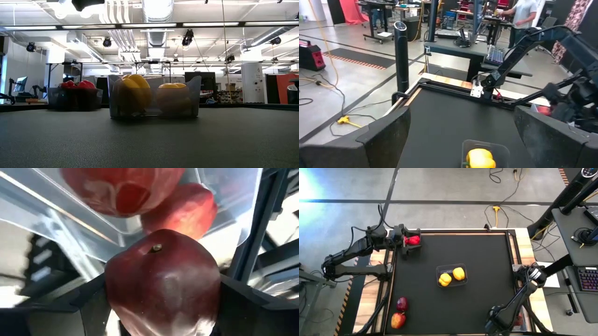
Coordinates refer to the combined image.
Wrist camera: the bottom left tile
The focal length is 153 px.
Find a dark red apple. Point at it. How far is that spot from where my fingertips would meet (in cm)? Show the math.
Where the fingertips would meet: at (163, 278), depth ≈ 10.9 cm
Dark red apple: at (163, 284), depth ≈ 6.8 cm
Ahead = object depth - fingertip depth = 6.8 - 10.9 = -4.1 cm
Right of the fingertips ≈ -0.4 cm
Down from the fingertips ≈ -0.4 cm
Total distance = √(ahead² + right² + down²) = √((-4.1)² + (-0.4)² + (-0.4)²) = 4.1 cm
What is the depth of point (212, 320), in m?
0.08
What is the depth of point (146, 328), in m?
0.08
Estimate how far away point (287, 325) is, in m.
0.05
